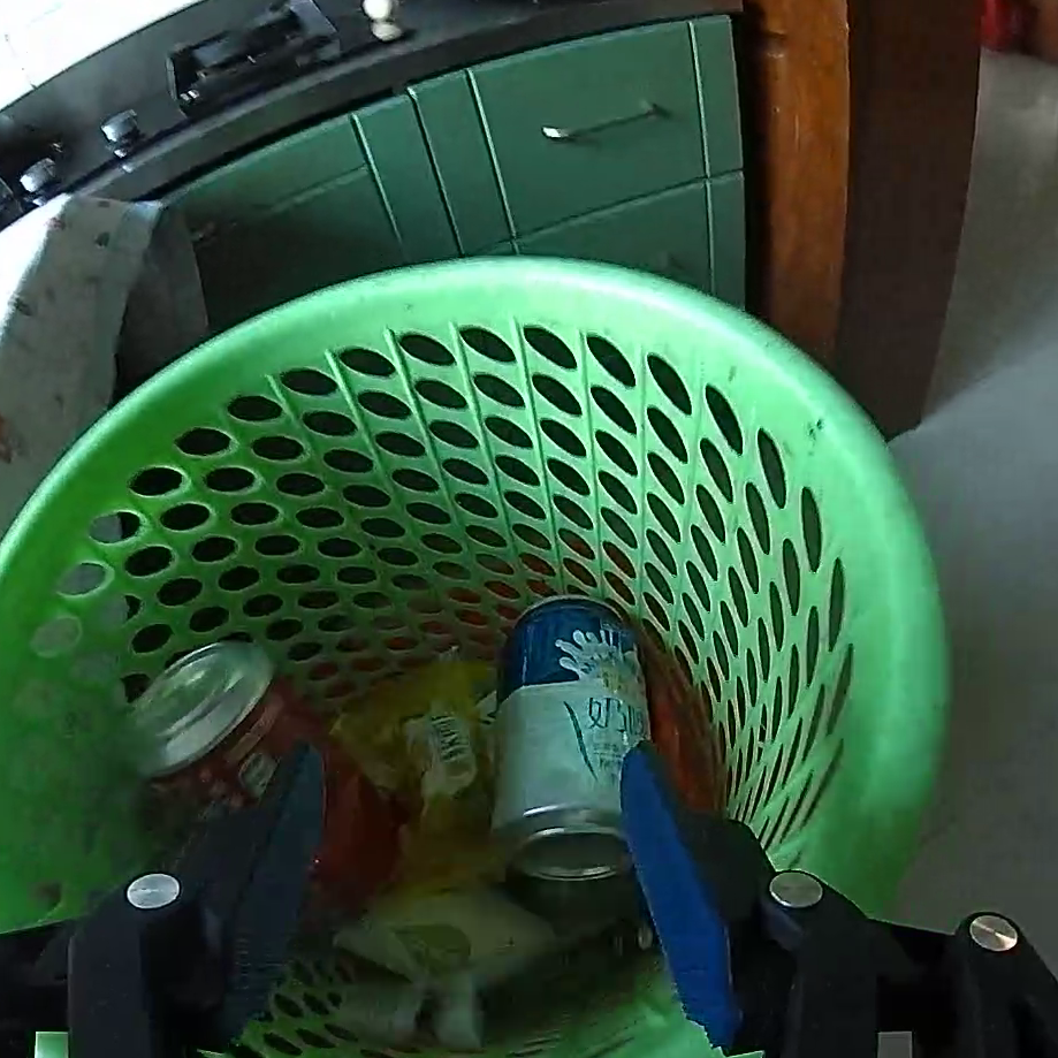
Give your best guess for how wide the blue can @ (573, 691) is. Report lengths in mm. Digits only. 56
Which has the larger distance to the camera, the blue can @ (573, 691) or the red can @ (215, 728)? blue can
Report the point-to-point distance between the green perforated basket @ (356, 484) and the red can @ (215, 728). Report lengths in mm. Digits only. 117
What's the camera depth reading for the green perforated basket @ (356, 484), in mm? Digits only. 292
